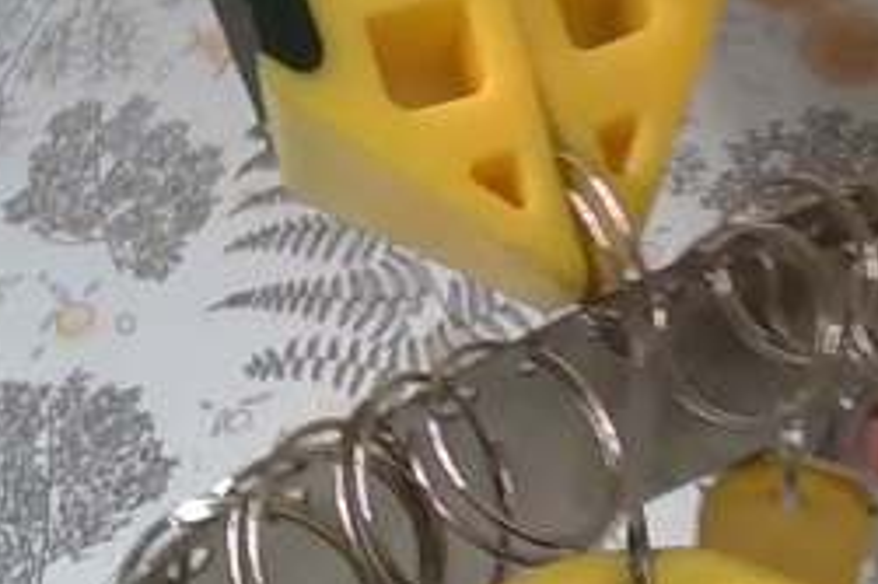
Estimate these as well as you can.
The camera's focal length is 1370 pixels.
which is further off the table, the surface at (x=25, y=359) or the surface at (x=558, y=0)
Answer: the surface at (x=558, y=0)
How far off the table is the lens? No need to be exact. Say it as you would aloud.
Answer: twenty-seven centimetres
